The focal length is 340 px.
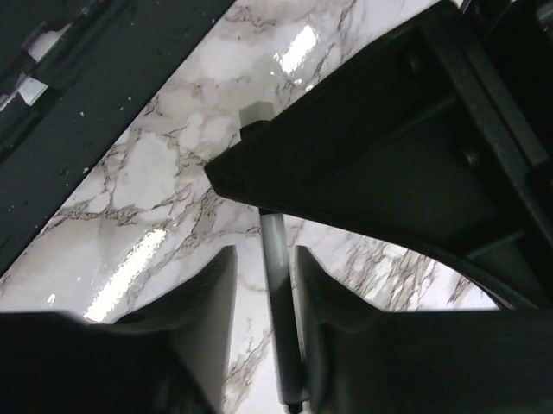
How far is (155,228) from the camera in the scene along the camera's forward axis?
9.96 inches

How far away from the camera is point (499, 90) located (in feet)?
0.273

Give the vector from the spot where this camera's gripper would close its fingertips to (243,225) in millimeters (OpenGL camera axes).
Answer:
(-23, 6, -130)

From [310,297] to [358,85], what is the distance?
0.063 meters

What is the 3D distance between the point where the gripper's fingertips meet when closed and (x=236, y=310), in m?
0.162

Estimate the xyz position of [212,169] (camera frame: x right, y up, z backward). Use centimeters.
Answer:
(-2.3, 1.4, -11.7)

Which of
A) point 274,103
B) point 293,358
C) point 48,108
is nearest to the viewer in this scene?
point 293,358

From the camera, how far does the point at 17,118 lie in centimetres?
20.8

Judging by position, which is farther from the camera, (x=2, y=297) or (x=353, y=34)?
(x=353, y=34)

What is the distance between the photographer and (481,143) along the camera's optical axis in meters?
0.087

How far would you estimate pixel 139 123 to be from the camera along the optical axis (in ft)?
0.771

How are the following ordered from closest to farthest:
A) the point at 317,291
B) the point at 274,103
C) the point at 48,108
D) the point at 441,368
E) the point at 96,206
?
1. the point at 441,368
2. the point at 317,291
3. the point at 48,108
4. the point at 96,206
5. the point at 274,103

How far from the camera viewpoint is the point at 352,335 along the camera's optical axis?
0.141ft

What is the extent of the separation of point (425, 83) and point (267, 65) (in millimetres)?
189

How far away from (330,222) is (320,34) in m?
0.220

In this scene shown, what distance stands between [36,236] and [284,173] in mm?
202

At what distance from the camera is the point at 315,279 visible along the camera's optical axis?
0.102 m

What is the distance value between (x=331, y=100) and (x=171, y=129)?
6.72 inches

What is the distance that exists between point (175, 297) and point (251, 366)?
0.821ft

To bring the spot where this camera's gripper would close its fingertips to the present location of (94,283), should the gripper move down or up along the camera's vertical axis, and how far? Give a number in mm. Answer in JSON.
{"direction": "down", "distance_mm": 35}

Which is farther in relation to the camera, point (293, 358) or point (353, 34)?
point (353, 34)

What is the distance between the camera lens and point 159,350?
0.174 feet

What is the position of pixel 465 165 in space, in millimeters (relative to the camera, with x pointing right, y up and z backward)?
(53, 12, -96)

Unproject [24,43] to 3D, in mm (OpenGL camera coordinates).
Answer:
(-151, 99, -200)

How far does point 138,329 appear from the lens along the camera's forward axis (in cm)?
6.2

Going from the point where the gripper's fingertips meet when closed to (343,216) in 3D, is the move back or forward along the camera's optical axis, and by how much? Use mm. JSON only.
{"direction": "back", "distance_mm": 42}
